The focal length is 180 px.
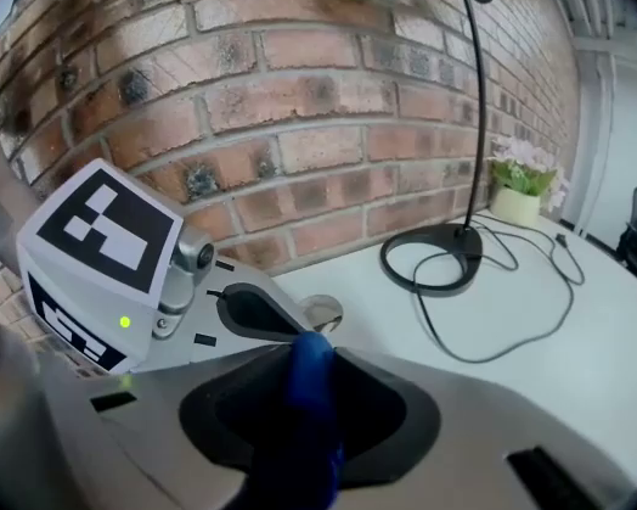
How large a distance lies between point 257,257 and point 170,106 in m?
0.213

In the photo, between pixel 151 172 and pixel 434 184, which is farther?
pixel 434 184

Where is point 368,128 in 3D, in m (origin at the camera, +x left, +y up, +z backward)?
(-0.068, 0.168, -0.210)

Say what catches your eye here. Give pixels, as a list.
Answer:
- blue cloth (297, 460)

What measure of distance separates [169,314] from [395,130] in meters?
0.317

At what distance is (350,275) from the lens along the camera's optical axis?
0.257m

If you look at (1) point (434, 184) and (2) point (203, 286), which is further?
(1) point (434, 184)

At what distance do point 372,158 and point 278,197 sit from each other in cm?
14.2

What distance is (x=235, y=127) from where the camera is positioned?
162 mm

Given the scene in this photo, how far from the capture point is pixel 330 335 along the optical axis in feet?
0.605

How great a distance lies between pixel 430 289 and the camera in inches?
7.99

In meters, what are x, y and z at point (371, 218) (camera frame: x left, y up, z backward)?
(-0.086, 0.059, -0.287)

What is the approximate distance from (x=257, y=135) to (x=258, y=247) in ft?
0.466

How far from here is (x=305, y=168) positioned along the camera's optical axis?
8.38 inches

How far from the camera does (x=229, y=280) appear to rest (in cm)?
12.7

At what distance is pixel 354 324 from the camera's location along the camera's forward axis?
19.2cm

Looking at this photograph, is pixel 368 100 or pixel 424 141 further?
pixel 424 141

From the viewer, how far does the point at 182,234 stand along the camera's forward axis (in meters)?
0.087
